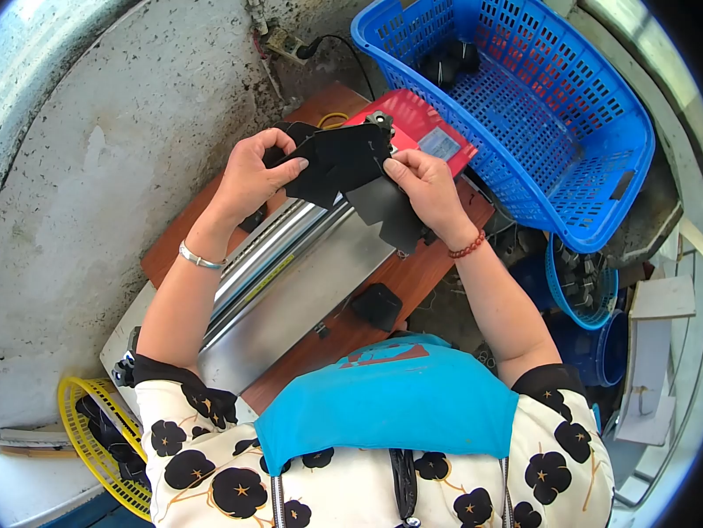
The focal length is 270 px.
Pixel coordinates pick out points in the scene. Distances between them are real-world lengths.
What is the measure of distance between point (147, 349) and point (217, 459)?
5.64 inches

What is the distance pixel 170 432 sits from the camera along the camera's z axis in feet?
0.560

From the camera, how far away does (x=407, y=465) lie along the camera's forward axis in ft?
0.475

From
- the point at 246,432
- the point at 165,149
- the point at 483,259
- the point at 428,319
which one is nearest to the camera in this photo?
the point at 246,432

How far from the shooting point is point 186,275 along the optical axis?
0.240 m

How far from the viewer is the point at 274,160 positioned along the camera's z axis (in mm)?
286

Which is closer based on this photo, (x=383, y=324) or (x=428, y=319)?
(x=383, y=324)

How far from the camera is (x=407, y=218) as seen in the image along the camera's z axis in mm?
314

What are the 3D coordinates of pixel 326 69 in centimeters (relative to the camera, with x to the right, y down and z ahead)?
(-6.6, -61.9, 69.5)

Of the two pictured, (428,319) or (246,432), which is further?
(428,319)

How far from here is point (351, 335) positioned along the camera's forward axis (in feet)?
1.935

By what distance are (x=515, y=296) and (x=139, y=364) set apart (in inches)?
18.06

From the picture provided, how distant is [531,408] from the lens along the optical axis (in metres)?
0.171

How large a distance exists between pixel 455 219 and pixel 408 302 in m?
0.355

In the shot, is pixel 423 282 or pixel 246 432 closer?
pixel 246 432

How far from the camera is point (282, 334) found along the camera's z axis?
1.770 feet

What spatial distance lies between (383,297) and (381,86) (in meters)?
0.769

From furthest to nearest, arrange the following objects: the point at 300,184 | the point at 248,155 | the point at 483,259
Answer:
the point at 300,184 → the point at 483,259 → the point at 248,155

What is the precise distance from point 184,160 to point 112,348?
2.043 feet

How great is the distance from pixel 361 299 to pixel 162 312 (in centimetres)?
43.5

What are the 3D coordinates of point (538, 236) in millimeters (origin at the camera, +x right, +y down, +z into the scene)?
(1187, -179, 1401)

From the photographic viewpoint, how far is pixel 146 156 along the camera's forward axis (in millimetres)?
430

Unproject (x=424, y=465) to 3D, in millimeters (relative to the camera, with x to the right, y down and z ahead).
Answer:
(55, 138, 145)
